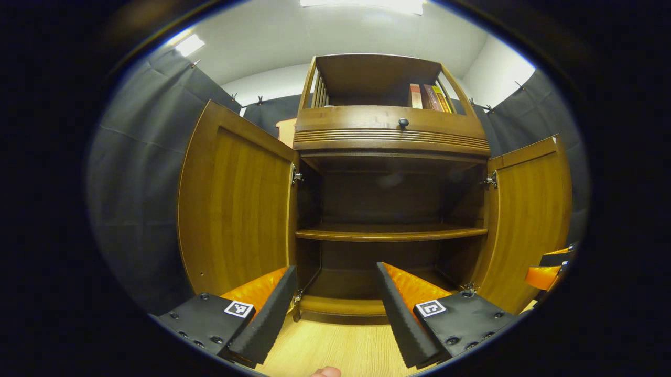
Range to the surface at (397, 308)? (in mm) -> About 79 millimetres
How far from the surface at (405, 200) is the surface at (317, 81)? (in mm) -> About 703 millimetres
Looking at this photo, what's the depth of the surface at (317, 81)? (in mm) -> About 561 millimetres
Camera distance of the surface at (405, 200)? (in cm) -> About 70.0 centimetres
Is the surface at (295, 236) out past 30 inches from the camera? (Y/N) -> N
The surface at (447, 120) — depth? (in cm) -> About 35.3 centimetres
